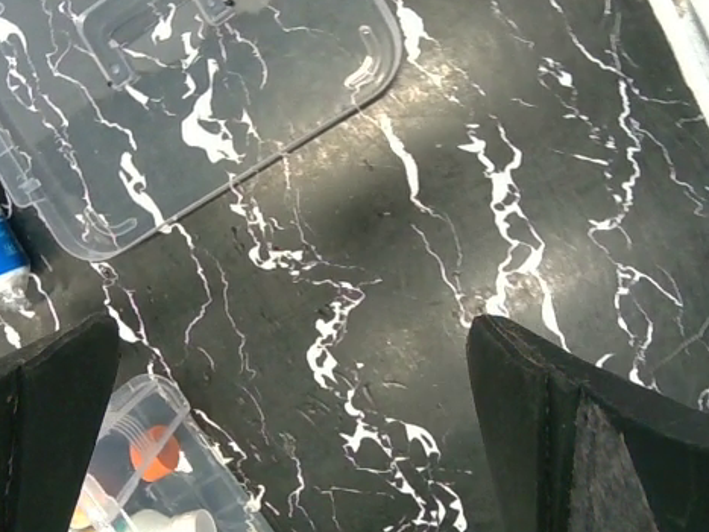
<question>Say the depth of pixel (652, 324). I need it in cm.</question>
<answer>roughly 34.0cm</answer>
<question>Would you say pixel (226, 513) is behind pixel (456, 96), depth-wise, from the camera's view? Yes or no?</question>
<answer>yes</answer>
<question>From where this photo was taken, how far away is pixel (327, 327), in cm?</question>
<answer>roughly 35.3cm</answer>
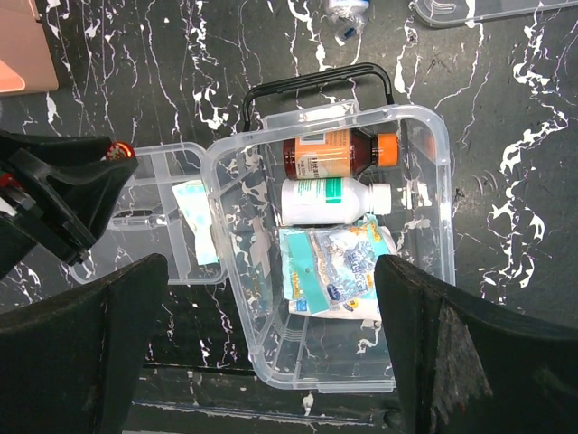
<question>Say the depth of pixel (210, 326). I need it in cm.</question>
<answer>roughly 45.2cm</answer>
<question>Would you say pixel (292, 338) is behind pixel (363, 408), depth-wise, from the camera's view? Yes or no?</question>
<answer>no</answer>
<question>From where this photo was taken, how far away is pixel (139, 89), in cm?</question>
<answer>roughly 36.4cm</answer>
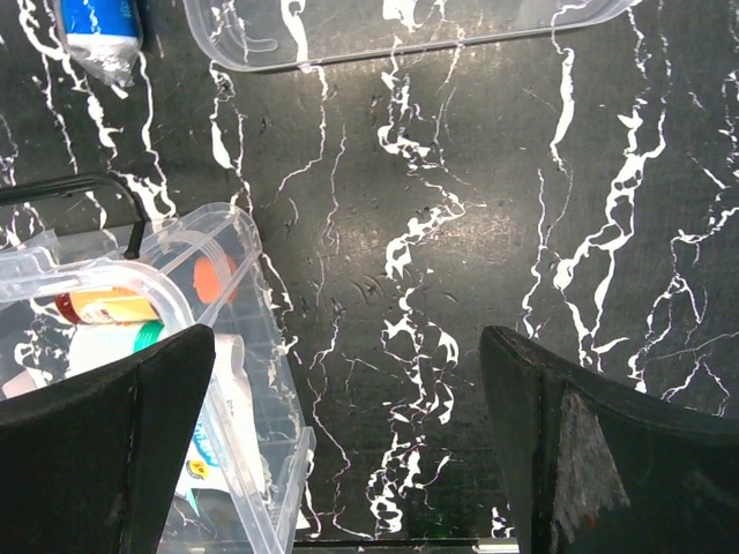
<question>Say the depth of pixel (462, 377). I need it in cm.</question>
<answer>roughly 32.4cm</answer>
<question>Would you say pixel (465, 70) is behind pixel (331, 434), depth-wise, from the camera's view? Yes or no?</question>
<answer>no</answer>
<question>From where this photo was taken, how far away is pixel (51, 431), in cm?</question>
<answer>roughly 7.0cm</answer>
